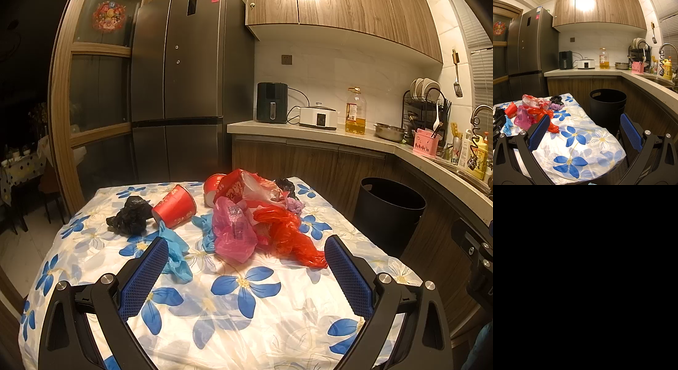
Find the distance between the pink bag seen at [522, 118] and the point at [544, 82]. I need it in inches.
35.1 inches.
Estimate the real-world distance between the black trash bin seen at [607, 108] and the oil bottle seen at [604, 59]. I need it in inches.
41.0 inches.
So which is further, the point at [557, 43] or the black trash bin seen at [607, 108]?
The point at [557, 43].
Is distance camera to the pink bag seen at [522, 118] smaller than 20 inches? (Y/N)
Y.
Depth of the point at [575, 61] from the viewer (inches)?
53.2 inches.
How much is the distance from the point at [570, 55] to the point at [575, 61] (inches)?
4.7 inches.
